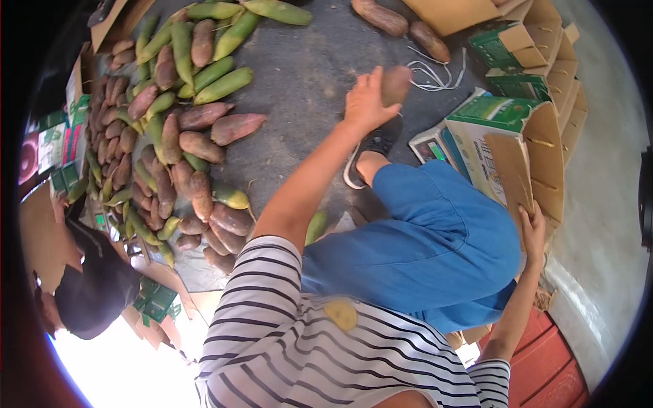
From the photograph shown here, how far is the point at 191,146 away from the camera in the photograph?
0.48m

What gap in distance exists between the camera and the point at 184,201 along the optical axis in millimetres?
642

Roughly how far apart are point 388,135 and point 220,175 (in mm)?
532

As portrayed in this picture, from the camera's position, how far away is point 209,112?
1.560 ft

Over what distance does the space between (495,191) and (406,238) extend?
0.34 meters

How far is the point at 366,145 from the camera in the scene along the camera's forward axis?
1.698 ft

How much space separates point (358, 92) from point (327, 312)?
1.203ft

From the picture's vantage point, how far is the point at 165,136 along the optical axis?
431 millimetres

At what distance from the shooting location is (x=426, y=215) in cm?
25.3

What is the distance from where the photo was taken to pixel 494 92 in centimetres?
52.1

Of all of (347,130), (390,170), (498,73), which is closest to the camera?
(347,130)

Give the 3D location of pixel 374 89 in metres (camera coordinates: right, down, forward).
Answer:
(0.069, -0.210, 0.355)

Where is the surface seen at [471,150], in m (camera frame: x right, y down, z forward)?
(0.322, -0.118, 0.424)

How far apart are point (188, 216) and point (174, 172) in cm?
17.5

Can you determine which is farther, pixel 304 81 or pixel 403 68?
pixel 304 81

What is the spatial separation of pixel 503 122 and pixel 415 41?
0.36m

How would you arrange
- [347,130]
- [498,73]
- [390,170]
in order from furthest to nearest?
[498,73]
[390,170]
[347,130]

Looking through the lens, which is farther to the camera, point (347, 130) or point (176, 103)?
point (176, 103)

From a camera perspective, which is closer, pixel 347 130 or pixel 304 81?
pixel 347 130

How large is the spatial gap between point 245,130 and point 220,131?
2.76 inches

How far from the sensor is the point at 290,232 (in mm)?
272

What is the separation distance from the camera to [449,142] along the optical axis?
0.49 meters

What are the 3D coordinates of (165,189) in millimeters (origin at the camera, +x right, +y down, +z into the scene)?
(-590, -34, 534)
